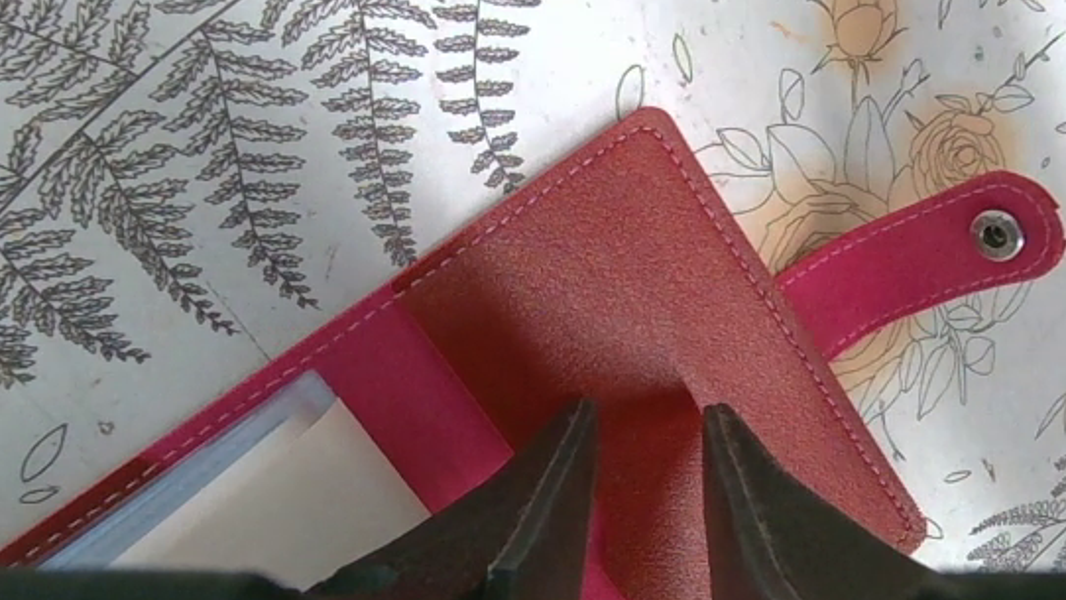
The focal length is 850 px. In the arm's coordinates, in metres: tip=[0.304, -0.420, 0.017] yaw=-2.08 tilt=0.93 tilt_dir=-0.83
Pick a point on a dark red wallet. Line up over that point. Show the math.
Dark red wallet: at (602, 298)
Spot straight below the gripper: (637, 410)
Gap right in the image ≈ -0.007 m
Gap up in the image ≈ 0.021 m
Image right, in the arm's axes = (cos(yaw), sin(yaw)) = (cos(-2.08), sin(-2.08)) = (-0.487, -0.873)
Image up, in the arm's axes = (-sin(yaw), cos(yaw)) = (0.873, -0.487)
Move = gap right × image right + gap up × image up = -0.007 × (-0.487, -0.873) + 0.021 × (0.873, -0.487) = (0.022, -0.004) m
Goal = tip + move = (0.304, -0.420) + (0.022, -0.004) = (0.326, -0.424) m
Length of the move = √(0.022² + (-0.004)²) = 0.022 m
Lined up already (within 0.02 m)? 0.022 ≥ 0.02, so no
